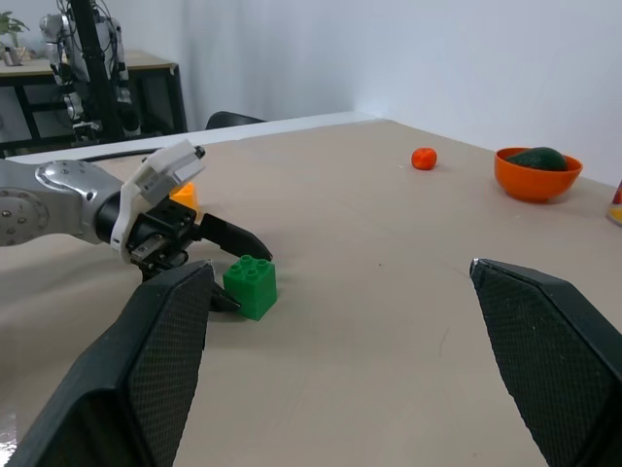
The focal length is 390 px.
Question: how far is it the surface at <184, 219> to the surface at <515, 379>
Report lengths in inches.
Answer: 11.1 in

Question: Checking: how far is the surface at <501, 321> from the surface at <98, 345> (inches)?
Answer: 3.2 in

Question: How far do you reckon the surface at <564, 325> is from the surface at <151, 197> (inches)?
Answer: 10.9 in

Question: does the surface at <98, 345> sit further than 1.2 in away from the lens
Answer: yes

